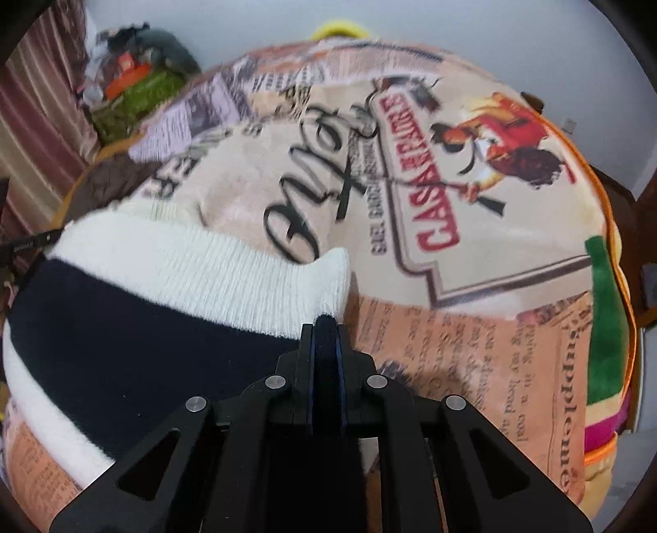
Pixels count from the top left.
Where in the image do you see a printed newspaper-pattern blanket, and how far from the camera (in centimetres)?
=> (x=472, y=230), 18.3 centimetres
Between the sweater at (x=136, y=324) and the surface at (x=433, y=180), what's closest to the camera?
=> The sweater at (x=136, y=324)
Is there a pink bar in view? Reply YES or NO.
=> NO
